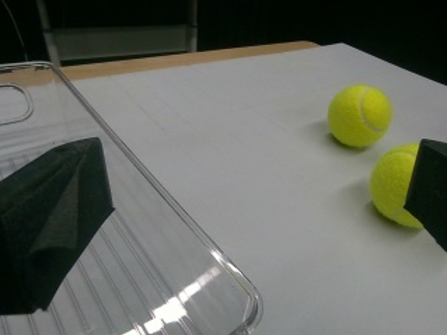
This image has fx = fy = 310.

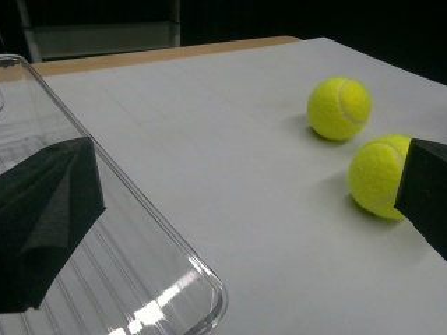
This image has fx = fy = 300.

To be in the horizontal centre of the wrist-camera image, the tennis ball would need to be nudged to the left.
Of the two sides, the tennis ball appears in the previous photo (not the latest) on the right.
